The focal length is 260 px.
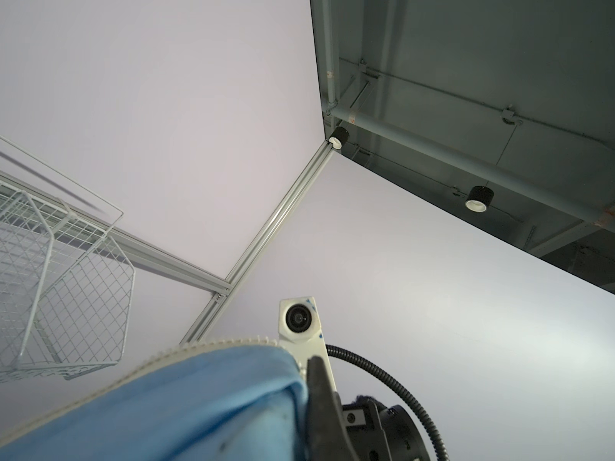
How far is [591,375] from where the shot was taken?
2.085 ft

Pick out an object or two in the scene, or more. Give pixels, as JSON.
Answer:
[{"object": "blue fabric", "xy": [179, 407]}]

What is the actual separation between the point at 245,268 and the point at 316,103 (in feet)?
1.573

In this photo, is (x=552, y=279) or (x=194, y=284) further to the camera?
(x=552, y=279)

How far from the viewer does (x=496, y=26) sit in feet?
6.412

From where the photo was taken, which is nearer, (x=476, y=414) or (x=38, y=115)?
(x=38, y=115)

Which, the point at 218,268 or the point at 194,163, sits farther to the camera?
the point at 218,268

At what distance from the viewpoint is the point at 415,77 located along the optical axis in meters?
2.613

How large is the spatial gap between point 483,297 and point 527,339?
0.399ft

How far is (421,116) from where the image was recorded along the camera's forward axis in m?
2.895

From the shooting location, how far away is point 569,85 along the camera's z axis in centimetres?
198.9

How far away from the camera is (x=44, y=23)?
0.223 metres

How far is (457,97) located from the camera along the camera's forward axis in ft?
8.296

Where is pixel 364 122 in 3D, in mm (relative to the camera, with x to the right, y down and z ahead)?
(508, -921, 2378)

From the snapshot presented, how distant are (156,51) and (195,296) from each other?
0.524m

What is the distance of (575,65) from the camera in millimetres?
1881

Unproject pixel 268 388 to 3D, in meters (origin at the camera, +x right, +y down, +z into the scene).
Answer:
(-0.011, 0.041, 0.072)

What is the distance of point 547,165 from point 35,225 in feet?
11.254
